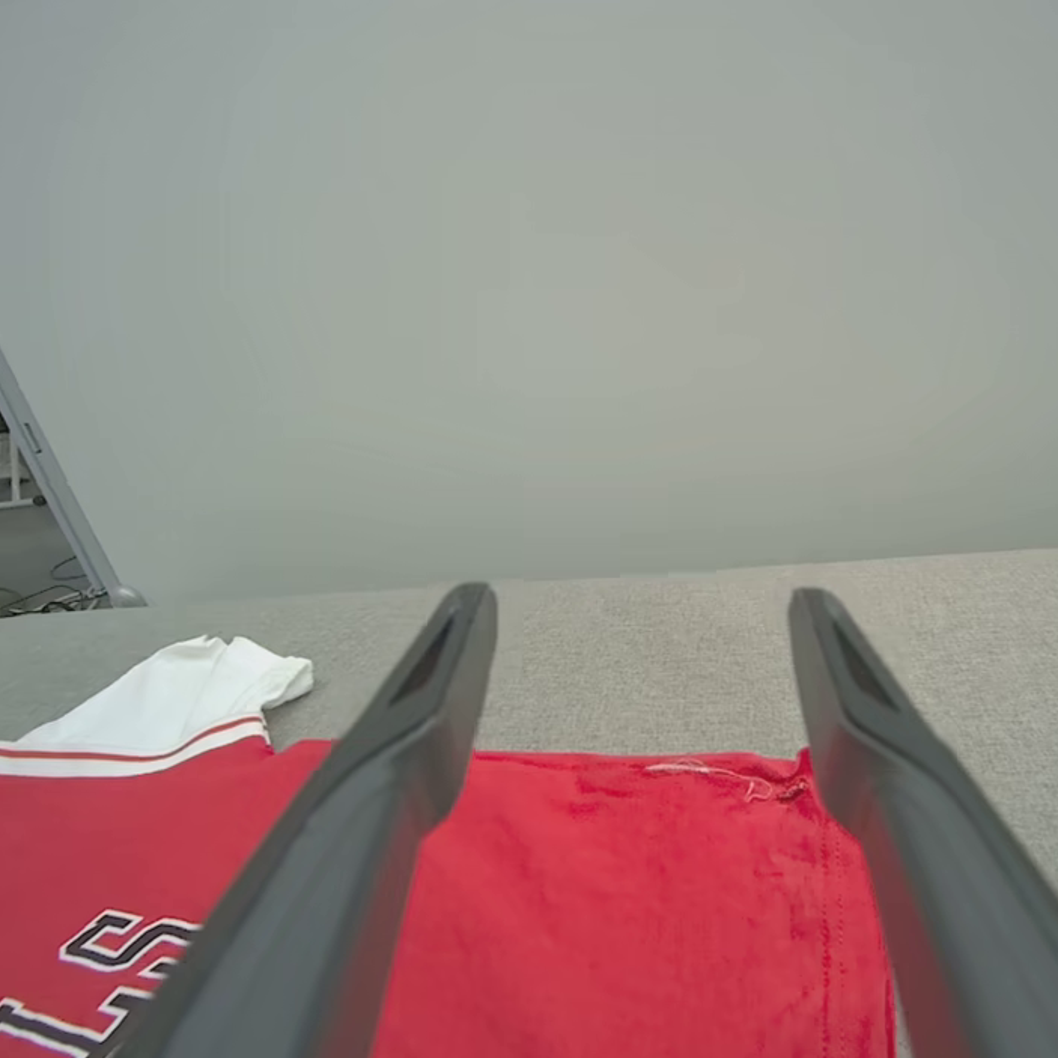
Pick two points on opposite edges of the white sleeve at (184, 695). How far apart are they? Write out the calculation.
True size ≈ 15.1 cm
Edges: (44, 724), (312, 669)
Apparent size = √((312 - 44)² + (724 - 669)²) = 274 px
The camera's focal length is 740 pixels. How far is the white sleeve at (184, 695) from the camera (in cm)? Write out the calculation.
Distance from the camera = focal length × true size / apparent size = 740 × 15.1 / 274 = 40.8 cm
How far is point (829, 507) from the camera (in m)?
0.648
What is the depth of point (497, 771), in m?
0.317
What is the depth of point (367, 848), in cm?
7.0
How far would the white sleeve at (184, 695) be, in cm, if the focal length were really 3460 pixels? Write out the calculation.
Distance from the camera = focal length × true size / apparent size = 3460 × 15.1 / 274 = 190.7 cm
